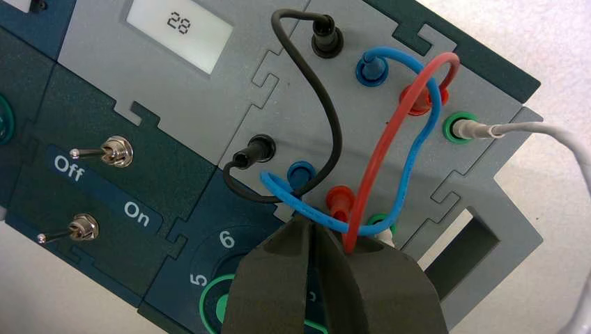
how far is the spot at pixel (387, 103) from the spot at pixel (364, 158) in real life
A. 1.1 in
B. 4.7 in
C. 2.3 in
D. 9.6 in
A. 1.1 in
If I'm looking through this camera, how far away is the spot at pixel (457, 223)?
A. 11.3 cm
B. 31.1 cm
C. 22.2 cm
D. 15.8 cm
D. 15.8 cm
